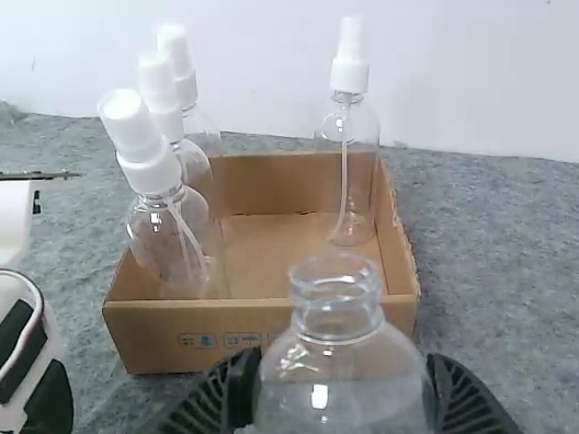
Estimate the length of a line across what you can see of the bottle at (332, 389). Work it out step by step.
True size ~ 4.1 cm
Opposite edges: (256, 389), (432, 389)
Apparent size = 432 - 256 = 176 px
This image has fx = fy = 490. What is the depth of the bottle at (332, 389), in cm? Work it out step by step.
Distance = focal length * true size / apparent size = 490 * 4.1 / 176 = 11.4 cm
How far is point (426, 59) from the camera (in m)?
0.445
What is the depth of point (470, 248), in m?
0.382
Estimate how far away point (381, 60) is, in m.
0.453
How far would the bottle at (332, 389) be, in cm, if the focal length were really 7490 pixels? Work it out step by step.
Distance = focal length * true size / apparent size = 7490 * 4.1 / 176 = 174.5 cm
